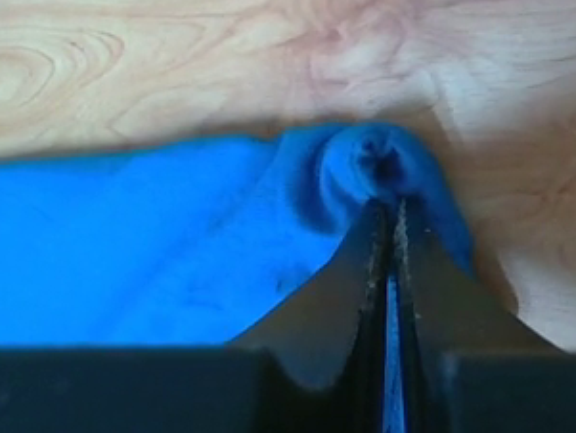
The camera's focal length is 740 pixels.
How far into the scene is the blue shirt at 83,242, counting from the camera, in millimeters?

234 millimeters.

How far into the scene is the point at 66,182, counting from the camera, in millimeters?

227 millimeters.

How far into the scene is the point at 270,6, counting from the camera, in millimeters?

157 millimeters.

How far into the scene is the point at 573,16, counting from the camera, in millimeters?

116 millimeters.

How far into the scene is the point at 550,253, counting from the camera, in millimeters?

136 millimeters.

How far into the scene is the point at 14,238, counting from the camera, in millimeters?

260 millimeters.

